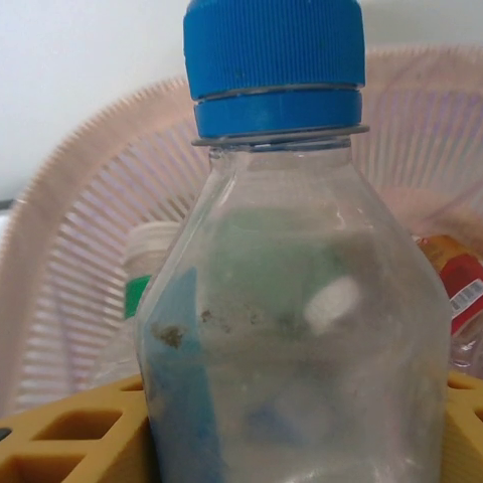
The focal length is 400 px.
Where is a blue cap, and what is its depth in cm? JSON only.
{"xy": [278, 65], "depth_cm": 6.0}
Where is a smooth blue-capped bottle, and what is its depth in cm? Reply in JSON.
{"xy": [293, 316], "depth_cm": 5.8}
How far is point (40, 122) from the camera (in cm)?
42.1
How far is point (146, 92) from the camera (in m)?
0.19
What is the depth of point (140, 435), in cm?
6.6
